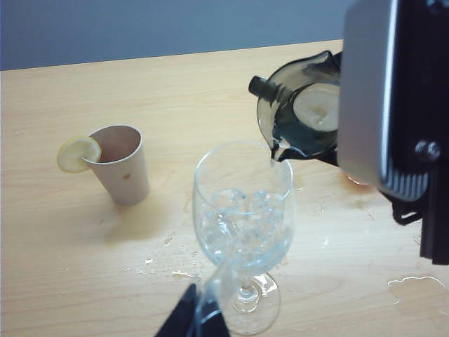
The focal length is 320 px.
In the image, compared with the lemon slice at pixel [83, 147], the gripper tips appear lower.
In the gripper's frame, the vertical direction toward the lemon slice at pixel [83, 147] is down.
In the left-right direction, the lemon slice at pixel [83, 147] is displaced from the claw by 6.6 in left.
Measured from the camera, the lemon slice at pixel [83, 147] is 14.9 in away.
